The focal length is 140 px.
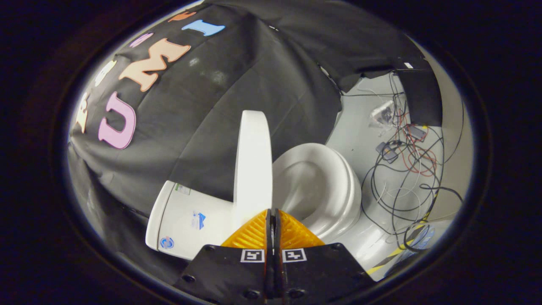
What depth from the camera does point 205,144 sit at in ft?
2.04

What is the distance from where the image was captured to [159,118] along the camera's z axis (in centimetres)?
46.9

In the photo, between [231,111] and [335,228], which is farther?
[231,111]

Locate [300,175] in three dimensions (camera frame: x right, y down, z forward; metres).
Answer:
(0.080, 0.062, 0.424)

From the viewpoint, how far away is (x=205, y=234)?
1.099 feet

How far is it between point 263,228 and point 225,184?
0.67 metres

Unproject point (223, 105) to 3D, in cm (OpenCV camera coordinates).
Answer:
(-25.0, -29.8, 61.2)

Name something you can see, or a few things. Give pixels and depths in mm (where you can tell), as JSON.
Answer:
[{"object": "black box", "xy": [419, 95]}, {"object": "pale floor", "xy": [364, 148], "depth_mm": 639}, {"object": "clear plastic bag", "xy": [382, 112]}, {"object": "toilet bowl", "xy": [315, 190]}, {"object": "toilet lid", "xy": [253, 159]}, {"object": "white tank", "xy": [186, 222], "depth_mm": 328}]

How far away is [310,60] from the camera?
728mm

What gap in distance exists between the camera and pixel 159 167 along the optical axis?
1.729 ft

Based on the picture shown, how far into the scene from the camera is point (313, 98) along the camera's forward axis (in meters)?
0.78

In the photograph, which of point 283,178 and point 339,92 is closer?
point 283,178

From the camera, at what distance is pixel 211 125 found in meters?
0.61

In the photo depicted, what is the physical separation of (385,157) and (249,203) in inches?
26.89

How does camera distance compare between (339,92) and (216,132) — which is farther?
(339,92)

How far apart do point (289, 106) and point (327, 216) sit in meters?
0.69

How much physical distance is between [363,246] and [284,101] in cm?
93.6

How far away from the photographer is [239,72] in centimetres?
59.1
